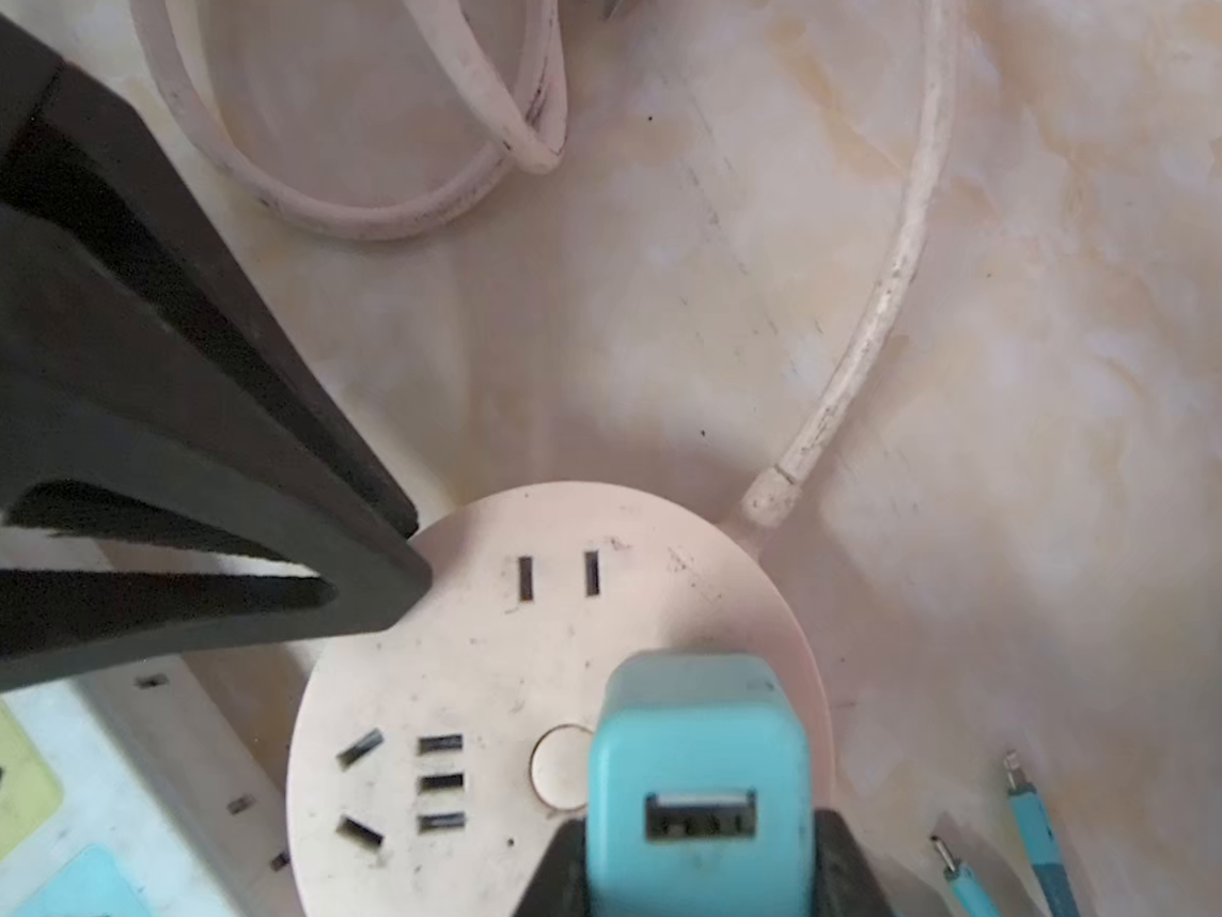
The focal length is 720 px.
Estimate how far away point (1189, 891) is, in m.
0.164
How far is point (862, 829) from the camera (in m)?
0.162
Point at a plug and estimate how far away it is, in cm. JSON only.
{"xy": [702, 757], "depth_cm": 8.1}
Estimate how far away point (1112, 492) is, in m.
0.177
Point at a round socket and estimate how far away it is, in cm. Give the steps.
Pixel: (469, 679)
Edge pixels: (295, 879), (767, 576)
Span in pixels = sqrt((767 - 295)^2 + (879 - 576)^2) = 561 px
Real span ≈ 9.8 cm
Distance = focal length * real span / span in pixels = 720 * 9.8 / 561 = 12.6 cm
